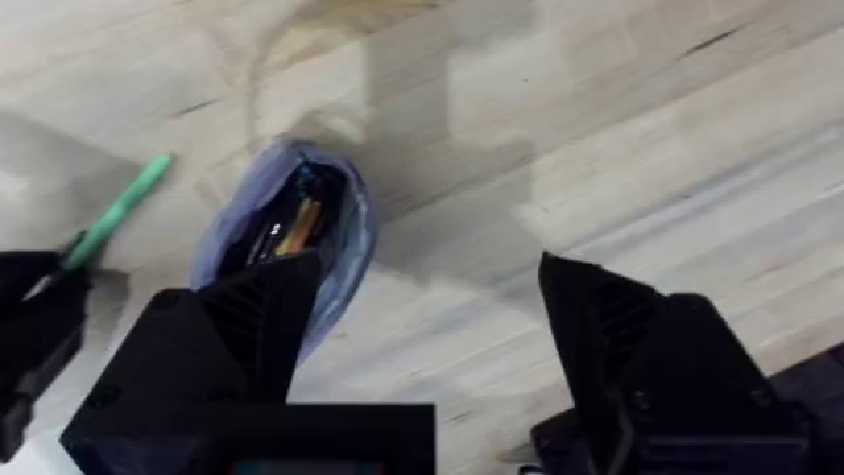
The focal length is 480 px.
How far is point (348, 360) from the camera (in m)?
0.416
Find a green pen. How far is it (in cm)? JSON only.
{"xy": [120, 213], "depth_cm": 35.4}
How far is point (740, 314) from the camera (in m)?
0.469
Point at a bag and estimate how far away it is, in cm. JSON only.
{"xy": [284, 230], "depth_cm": 34.2}
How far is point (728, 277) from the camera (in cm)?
45.5
